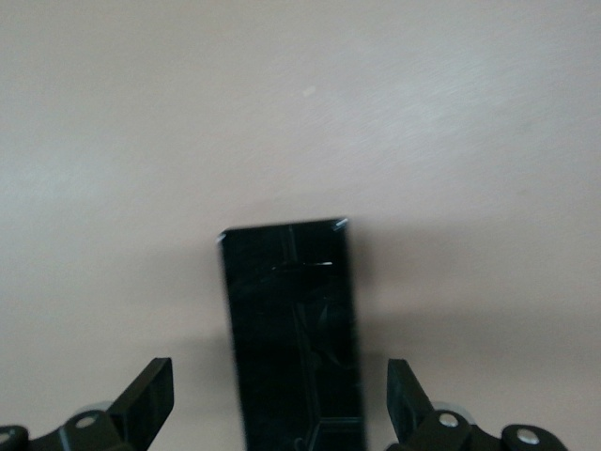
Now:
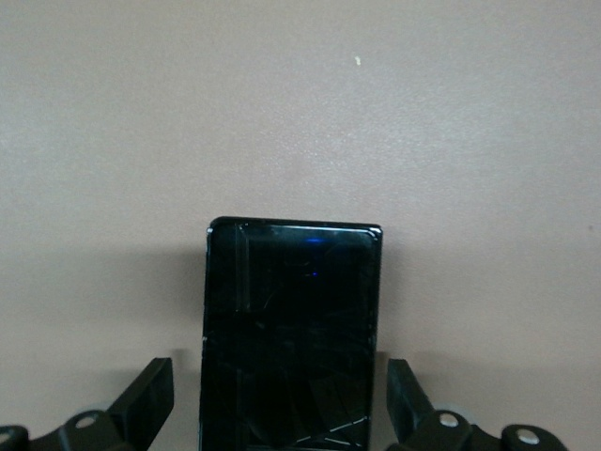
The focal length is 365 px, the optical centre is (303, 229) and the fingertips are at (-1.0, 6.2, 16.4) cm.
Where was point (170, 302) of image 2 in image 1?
[200, 288]
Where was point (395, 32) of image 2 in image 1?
[335, 62]
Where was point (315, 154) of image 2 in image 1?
[290, 168]
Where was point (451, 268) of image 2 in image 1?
[413, 241]
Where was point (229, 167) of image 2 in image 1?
[228, 185]
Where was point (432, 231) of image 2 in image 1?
[392, 214]
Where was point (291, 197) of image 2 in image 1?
[278, 203]
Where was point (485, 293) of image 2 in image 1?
[447, 261]
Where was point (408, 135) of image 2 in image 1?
[359, 142]
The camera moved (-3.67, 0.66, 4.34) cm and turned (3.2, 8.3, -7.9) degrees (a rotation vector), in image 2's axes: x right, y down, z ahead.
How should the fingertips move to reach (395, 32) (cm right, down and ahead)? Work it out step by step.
Same point in image 1: (335, 62)
Lens distortion: small
Without the rotation = (335, 62) rotated by (-3.2, -8.3, 7.9) degrees = (303, 89)
Shift in x = 303 - 395 = -92 px
Pixels from centre = 303 - 303 = 0 px
Depth = (focal length * move right - pixels from centre * move ahead) / shift = (365 * (-3.67) - 0 * 4.34) / (-92) = (-1339.55 - 0) / (-92) = -1339.55 / (-92) = 14.6 cm
Right of the camera = (x - centre x) * depth / focal length = (395 - 303) * 14.6 / 365 = 3.7 cm
Down from the camera = (y - centre y) * depth / focal length = (32 - 229) * 14.6 / 365 = -7.9 cm
From the fingertips = (right, down, depth) - fingertips = (3.7, -7.9, 14.6) - (-1.0, 6.2, 16.4) = (4.7, -14.1, -1.8) cm
Between the fingers? no
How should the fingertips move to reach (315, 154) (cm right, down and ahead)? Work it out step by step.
Same point in image 1: (290, 168)
Lens distortion: small
Without the rotation = (290, 168) rotated by (-3.2, -8.3, 7.9) degrees = (244, 183)
Shift in x = 244 - 315 = -71 px
Pixels from centre = 244 - 303 = -59 px
Depth = (focal length * move right - pixels from centre * move ahead) / shift = (365 * (-3.67) - (-59) * 4.34) / (-71) = (-1339.55 - (-256.06)) / (-71) = -1083.49 / (-71) = 15.3 cm
Right of the camera = (x - centre x) * depth / focal length = (315 - 303) * 15.3 / 365 = 0.5 cm
Down from the camera = (y - centre y) * depth / focal length = (154 - 229) * 15.3 / 365 = -3.1 cm
From the fingertips = (right, down, depth) - fingertips = (0.5, -3.1, 15.3) - (-1.0, 6.2, 16.4) = (1.5, -9.3, -1.1) cm
Between the fingers? no
